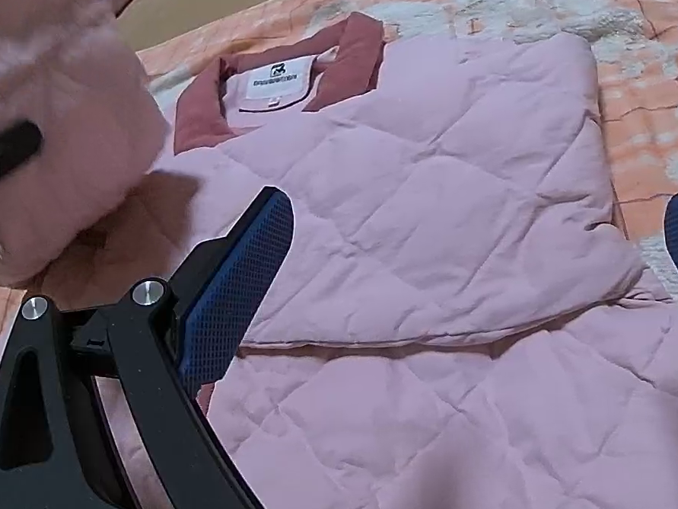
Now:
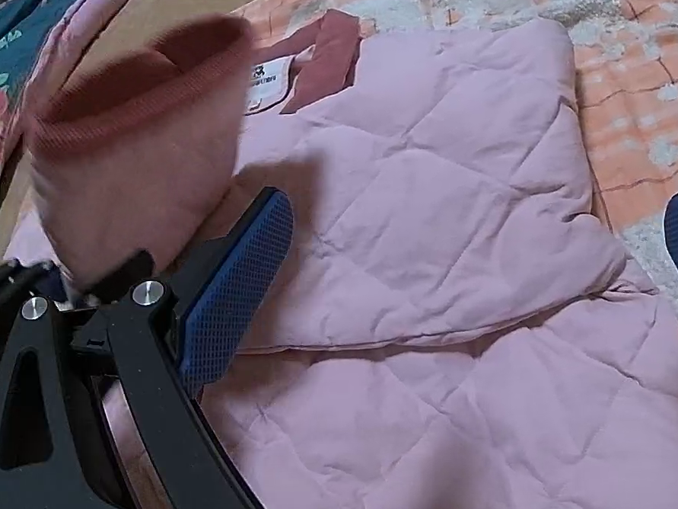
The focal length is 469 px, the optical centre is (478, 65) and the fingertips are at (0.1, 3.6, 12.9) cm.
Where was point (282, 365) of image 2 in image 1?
[300, 360]
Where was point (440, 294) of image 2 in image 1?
[465, 295]
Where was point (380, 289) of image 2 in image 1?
[406, 290]
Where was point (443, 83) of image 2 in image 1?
[471, 92]
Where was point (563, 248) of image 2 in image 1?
[585, 255]
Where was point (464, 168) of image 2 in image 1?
[492, 176]
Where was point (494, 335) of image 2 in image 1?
[515, 337]
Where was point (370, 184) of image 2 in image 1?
[399, 187]
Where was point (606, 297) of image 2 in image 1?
[624, 304]
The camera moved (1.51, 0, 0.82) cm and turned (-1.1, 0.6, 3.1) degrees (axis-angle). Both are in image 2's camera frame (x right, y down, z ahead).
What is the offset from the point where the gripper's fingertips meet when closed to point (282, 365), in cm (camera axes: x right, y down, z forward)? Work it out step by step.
In image 1: (300, 360)
Lens distortion: too large to triangulate
Depth by eye ≈ 19.8 cm
Right of the camera ≈ -10.6 cm
Down from the camera ≈ 16.2 cm
From the fingertips = (right, down, depth) - fingertips = (-10.6, 16.2, 19.8) - (0.1, 3.6, 12.9) = (-10.7, 12.6, 6.9) cm
Between the fingers? no
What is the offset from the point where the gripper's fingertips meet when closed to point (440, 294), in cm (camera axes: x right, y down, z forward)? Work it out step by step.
In image 1: (465, 295)
Lens distortion: too large to triangulate
Depth by eye ≈ 20.8 cm
Right of the camera ≈ -1.9 cm
Down from the camera ≈ 11.2 cm
From the fingertips = (right, down, depth) - fingertips = (-1.9, 11.2, 20.8) - (0.1, 3.6, 12.9) = (-2.0, 7.6, 7.9) cm
Between the fingers? no
